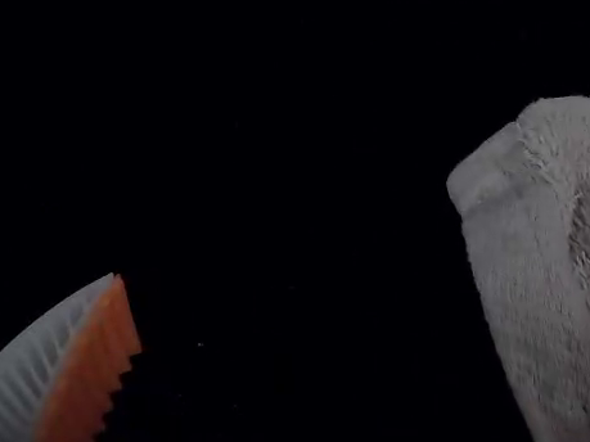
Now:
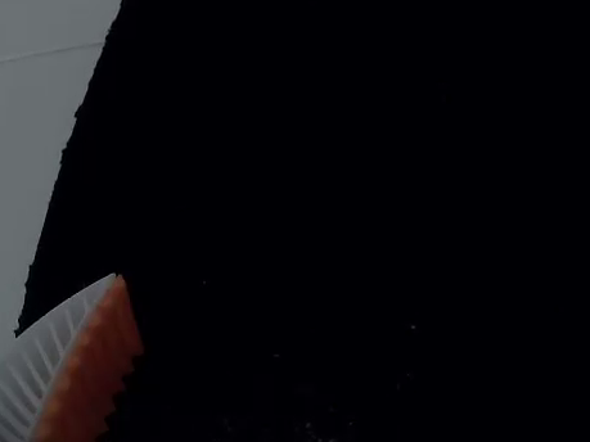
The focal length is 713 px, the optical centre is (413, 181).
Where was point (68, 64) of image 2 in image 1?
out of view
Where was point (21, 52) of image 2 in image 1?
out of view
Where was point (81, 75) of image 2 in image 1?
out of view
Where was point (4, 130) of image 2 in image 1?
out of view
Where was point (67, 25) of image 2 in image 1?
out of view
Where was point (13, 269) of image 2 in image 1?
out of view
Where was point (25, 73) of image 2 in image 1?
out of view
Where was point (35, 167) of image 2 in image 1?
out of view
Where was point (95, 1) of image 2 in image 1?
out of view
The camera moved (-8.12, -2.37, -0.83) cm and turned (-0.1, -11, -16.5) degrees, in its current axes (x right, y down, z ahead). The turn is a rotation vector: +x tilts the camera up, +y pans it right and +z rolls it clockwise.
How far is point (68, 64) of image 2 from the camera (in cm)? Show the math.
Match in image 1: out of view, so can't triangulate
Estimated depth: about 30.6 cm
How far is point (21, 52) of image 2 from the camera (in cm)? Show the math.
Match in image 1: out of view, so can't triangulate
Estimated depth: about 32.2 cm
